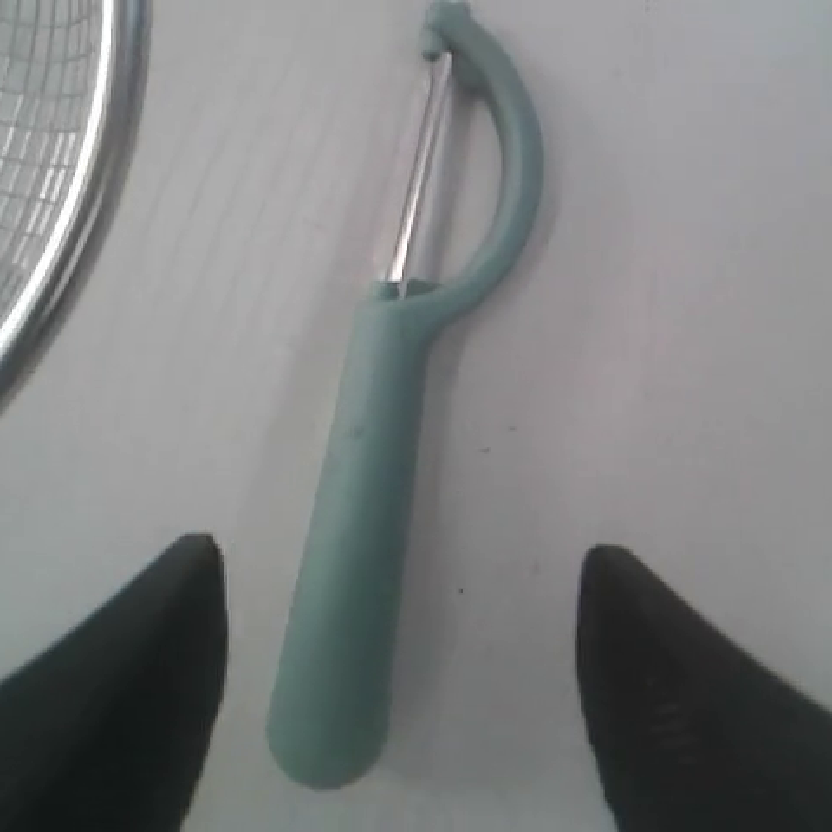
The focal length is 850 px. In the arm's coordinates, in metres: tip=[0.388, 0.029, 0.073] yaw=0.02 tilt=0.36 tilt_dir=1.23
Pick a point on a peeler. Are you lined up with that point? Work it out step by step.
Peeler: pixel (331, 694)
Where the gripper would land: (375, 540)
Gap right in the image ≈ -0.008 m
Gap up in the image ≈ -0.031 m
Image right, in the arm's axes = (cos(yaw), sin(yaw)) = (cos(0.02), sin(0.02)) = (1.000, 0.020)
Image up, in the arm's axes = (-sin(yaw), cos(yaw)) = (-0.020, 1.000)
Move = gap right × image right + gap up × image up = -0.008 × (1.000, 0.020) + (-0.031) × (-0.020, 1.000) = (-0.007, -0.031) m
Goal = tip + move = (0.388, 0.029) + (-0.007, -0.031) = (0.381, -0.002) m
Distance to move = √((-0.007)² + (-0.031)²) = 0.032 m
Lined up (within 0.02 m)? 0.032 ≥ 0.02, so no
